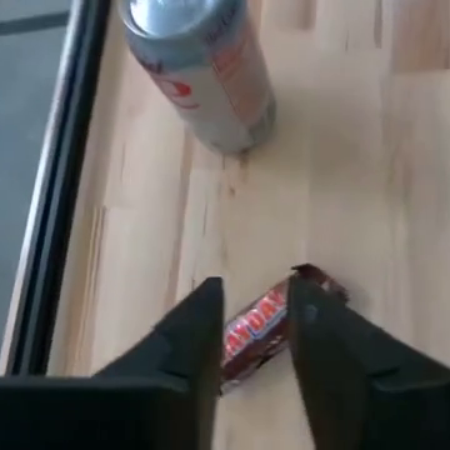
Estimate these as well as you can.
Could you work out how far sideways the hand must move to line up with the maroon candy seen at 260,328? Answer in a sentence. It's 0.5 in to the right.
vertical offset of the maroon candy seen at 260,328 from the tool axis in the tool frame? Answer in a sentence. I'd say 3.2 in down.
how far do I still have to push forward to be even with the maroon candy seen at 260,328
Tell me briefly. Roughly 4.3 in.
